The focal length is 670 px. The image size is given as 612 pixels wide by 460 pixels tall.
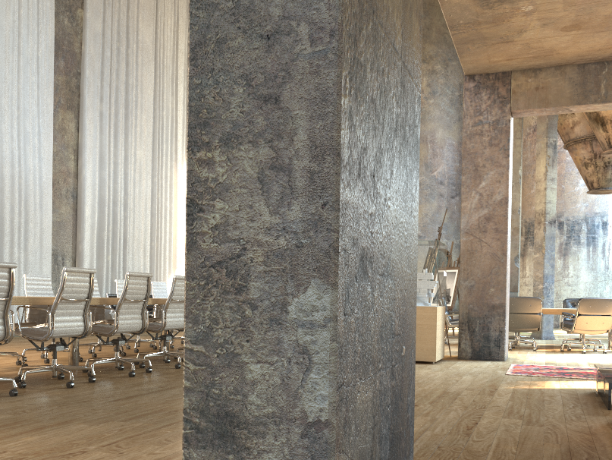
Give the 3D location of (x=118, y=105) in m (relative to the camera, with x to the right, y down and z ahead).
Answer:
(-4.13, -2.72, 15.04)

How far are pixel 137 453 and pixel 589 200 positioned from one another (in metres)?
20.6

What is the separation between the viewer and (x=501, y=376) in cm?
704

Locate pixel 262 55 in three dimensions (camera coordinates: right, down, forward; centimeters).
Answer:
(-12, -46, 183)

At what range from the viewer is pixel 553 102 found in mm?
8979

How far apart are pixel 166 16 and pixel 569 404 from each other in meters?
14.7

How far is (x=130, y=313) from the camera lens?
6577 mm

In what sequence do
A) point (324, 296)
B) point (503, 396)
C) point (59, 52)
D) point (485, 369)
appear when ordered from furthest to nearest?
point (59, 52)
point (485, 369)
point (503, 396)
point (324, 296)

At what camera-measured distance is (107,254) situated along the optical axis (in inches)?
567

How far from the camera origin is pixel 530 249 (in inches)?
859

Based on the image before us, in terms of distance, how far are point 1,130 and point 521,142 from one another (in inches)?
435

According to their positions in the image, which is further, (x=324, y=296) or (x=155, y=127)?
(x=155, y=127)

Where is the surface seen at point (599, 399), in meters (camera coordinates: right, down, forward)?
(2.42, 1.39, 5.42)

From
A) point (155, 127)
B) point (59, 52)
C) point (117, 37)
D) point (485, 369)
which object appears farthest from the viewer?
point (155, 127)

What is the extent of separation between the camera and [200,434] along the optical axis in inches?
70.0

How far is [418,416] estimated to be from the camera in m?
4.44

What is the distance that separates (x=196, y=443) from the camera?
70.0 inches

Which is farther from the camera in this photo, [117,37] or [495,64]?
[117,37]

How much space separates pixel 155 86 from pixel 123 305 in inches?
437

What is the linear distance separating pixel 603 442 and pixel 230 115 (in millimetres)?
3044

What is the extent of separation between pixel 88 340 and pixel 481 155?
7.16 meters

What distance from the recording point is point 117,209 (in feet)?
48.5

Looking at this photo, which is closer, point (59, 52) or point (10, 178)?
point (10, 178)
